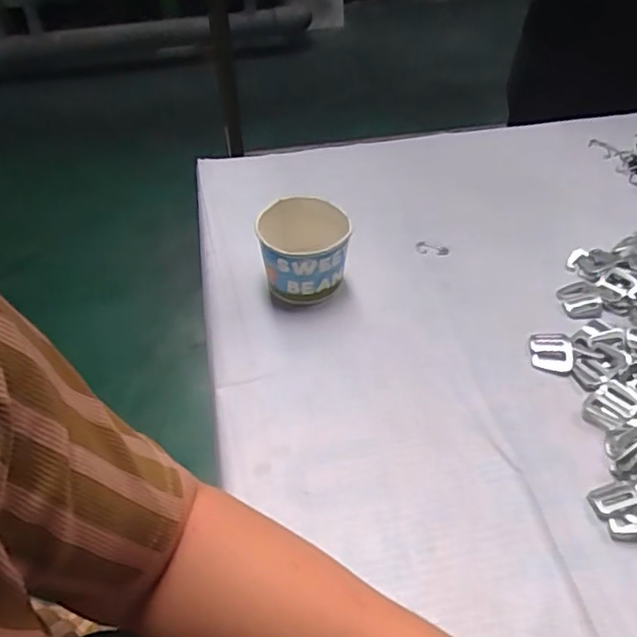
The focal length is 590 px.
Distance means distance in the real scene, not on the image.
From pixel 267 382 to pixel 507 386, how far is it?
218 millimetres

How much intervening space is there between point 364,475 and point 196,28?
2.276 meters

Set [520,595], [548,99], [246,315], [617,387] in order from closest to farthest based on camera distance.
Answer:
1. [520,595]
2. [617,387]
3. [246,315]
4. [548,99]

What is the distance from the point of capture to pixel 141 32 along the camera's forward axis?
243.7cm

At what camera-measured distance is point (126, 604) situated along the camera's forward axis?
320 millimetres

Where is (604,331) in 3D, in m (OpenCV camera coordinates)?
(0.273, 0.013, 0.561)

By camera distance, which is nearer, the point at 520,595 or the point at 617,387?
the point at 520,595

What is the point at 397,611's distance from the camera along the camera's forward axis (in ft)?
0.887

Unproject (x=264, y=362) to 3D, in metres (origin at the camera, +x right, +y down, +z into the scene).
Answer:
(-0.051, 0.041, 0.560)

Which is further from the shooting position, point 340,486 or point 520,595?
point 340,486

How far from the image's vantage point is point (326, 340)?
58.2 cm

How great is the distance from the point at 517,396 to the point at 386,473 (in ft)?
0.474

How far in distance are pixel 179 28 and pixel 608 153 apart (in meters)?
2.051

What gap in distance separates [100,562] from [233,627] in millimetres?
69

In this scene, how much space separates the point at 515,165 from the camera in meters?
0.783

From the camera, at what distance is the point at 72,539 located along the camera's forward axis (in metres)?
0.254

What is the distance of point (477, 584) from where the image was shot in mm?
413

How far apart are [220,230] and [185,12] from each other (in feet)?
6.609

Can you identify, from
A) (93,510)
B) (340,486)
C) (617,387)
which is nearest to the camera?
(93,510)

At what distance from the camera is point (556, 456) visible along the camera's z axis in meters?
0.483

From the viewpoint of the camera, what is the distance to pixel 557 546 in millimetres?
428

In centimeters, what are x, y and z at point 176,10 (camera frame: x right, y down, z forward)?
(-55.9, -121.9, 234.8)

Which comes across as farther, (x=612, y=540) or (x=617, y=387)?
(x=617, y=387)
